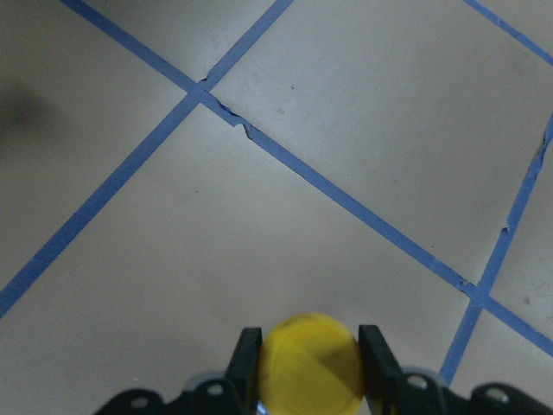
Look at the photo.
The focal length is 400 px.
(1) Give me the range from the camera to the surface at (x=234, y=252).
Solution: 251 mm.
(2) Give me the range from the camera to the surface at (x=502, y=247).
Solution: 293 mm.
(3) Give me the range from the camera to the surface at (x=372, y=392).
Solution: 137 mm.
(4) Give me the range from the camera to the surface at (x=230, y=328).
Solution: 237 mm.
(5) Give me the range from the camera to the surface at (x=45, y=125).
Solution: 250 mm.
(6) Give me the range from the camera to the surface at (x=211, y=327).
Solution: 235 mm.
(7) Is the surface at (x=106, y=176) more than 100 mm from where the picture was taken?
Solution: Yes.
